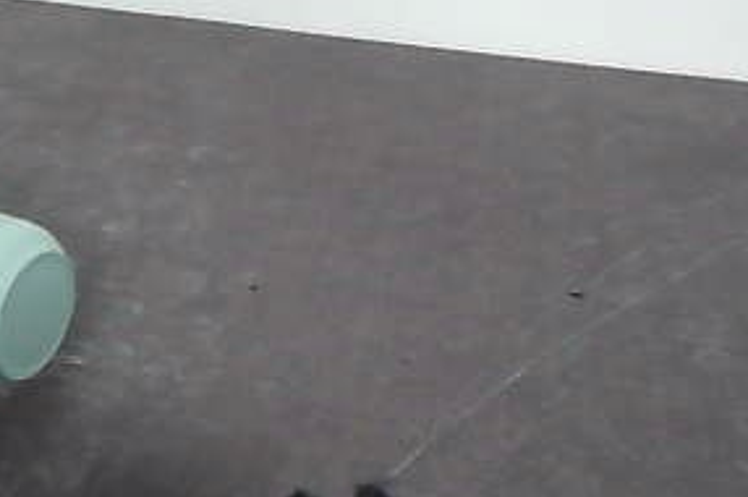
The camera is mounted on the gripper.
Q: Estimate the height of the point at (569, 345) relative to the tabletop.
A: 0.0 centimetres
